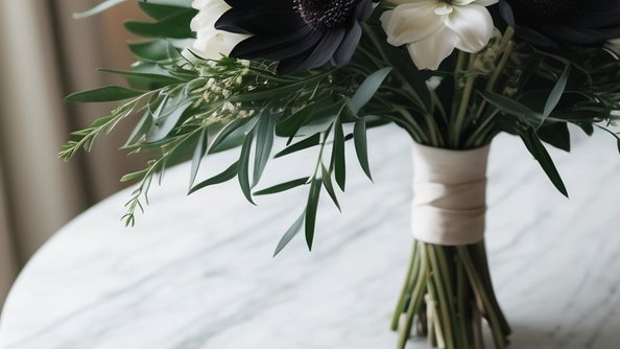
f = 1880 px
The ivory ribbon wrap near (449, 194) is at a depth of 106.9 centimeters.
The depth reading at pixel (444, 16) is 93.0 centimeters.
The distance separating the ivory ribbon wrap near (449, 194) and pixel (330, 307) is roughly 14.1 centimeters.
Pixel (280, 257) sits 122.2 centimeters from the camera.
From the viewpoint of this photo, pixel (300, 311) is 115.7 centimeters away.
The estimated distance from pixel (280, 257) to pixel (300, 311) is 7.2 centimeters.
